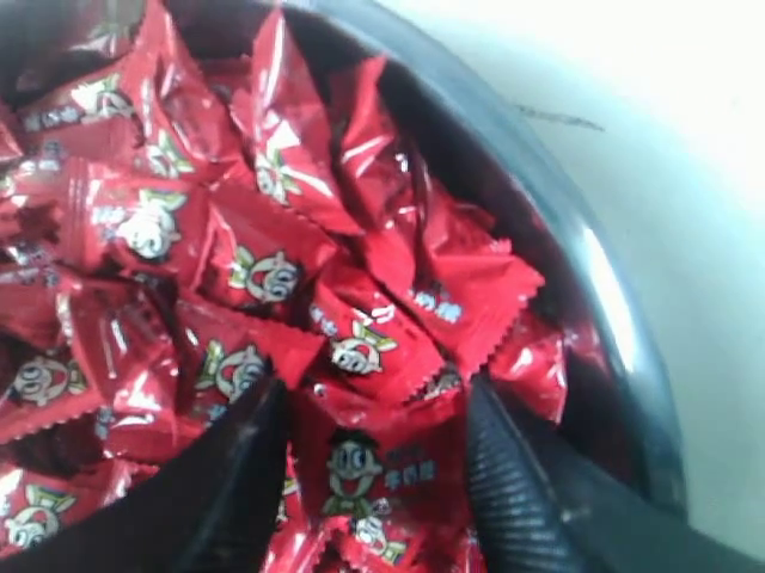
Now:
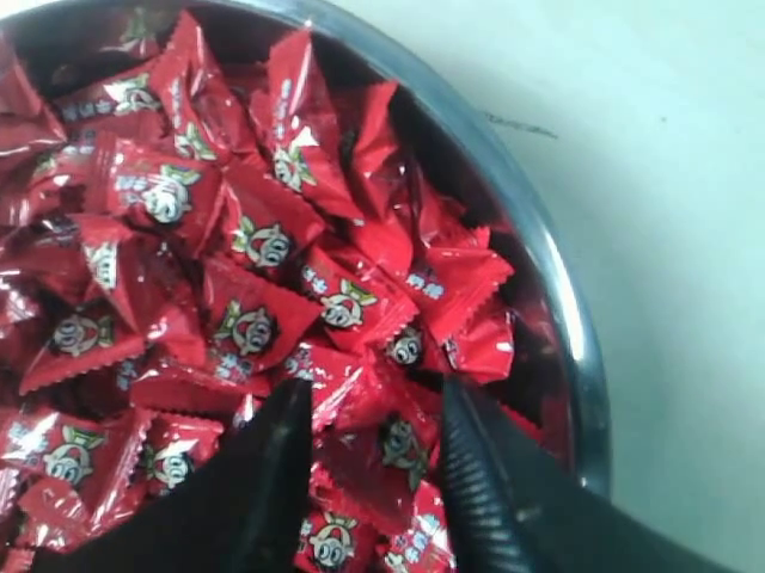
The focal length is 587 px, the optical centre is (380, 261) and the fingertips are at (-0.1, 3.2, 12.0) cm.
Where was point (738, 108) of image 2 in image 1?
out of view
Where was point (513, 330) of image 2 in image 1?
[565, 362]
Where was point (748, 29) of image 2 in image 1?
out of view
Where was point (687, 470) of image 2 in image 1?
out of view
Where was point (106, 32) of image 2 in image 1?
[74, 30]
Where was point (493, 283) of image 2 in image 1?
[519, 297]
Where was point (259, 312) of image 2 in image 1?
[248, 351]
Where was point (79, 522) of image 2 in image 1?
out of view
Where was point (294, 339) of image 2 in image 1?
[295, 380]
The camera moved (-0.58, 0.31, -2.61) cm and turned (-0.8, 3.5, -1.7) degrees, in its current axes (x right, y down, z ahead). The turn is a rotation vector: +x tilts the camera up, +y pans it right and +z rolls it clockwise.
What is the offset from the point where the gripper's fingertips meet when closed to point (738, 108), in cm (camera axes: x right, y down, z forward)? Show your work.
Same point in image 1: out of view, so can't triangulate
Depth by eye ≈ 15.8 cm
Right of the camera = (x − centre x) × depth ÷ focal length = (738 − 380) × 15.8 ÷ 587 = 9.6 cm
Down from the camera = (y − centre y) × depth ÷ focal length = (108 − 261) × 15.8 ÷ 587 = -4.1 cm
Offset = (right, down, depth) − fingertips = (9.6, -4.1, 15.8) − (-0.1, 3.2, 12.0) = (9.7, -7.3, 3.8) cm
Between the fingers? no
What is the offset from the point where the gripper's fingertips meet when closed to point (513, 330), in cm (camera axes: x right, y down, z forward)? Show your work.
Same point in image 1: (565, 362)
Lens distortion: small
Without the rotation = (565, 362) rotated by (0.8, -3.5, 1.7) degrees = (523, 357)
Parallax in y = 357 − 330 = 27 px
Pixels from centre = 357 − 261 = 96 px
Depth = (focal length × move down − pixels from centre × move ahead) ÷ parallax = (587 × 0.31 − 96 × (-2.61)) ÷ 27 = (181.97 − (-250.56)) ÷ 27 = 432.53 ÷ 27 = 16.0 cm
Right of the camera = (x − centre x) × depth ÷ focal length = (513 − 380) × 16.0 ÷ 587 = 3.6 cm
Down from the camera = (y − centre y) × depth ÷ focal length = (330 − 261) × 16.0 ÷ 587 = 1.9 cm
Offset = (right, down, depth) − fingertips = (3.6, 1.9, 16.0) − (-0.1, 3.2, 12.0) = (3.7, -1.3, 4.0) cm
Between the fingers? no
